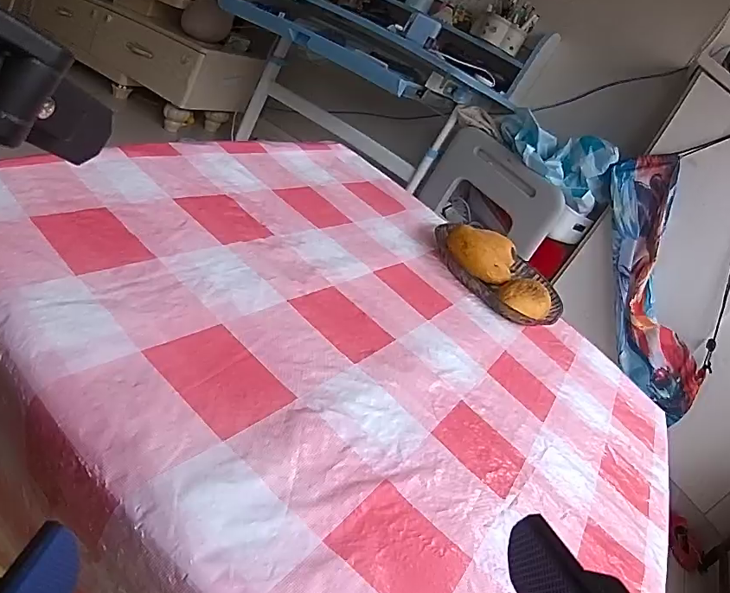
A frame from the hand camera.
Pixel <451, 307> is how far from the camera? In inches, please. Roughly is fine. 17 inches
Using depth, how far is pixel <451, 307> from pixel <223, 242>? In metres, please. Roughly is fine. 0.19 metres
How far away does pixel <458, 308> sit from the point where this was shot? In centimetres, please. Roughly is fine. 44 centimetres
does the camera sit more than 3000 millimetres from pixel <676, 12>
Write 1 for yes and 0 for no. 0
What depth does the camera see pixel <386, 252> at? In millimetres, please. 450 millimetres
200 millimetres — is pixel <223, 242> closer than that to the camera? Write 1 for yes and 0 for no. 0
